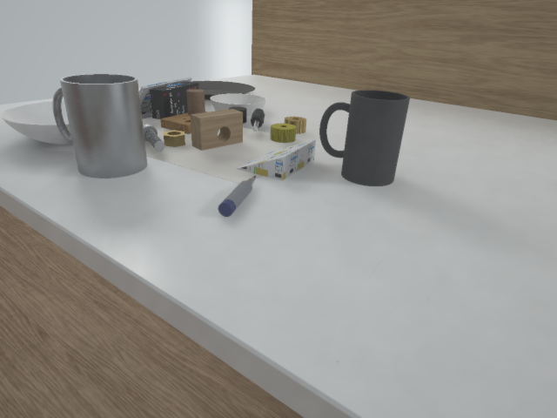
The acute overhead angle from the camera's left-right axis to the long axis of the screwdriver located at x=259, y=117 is 89°.
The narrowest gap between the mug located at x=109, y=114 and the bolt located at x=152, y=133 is 0.9 in.
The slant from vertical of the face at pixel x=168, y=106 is 1°.
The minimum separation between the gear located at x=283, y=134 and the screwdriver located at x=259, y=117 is 1.0 in.
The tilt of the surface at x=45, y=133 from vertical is 39°.
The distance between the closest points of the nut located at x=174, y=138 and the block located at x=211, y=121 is 0.4 in.
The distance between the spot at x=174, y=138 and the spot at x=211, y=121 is 2.6 in.
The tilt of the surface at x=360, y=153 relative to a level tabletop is 90°.
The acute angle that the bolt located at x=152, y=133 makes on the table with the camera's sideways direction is 62°.
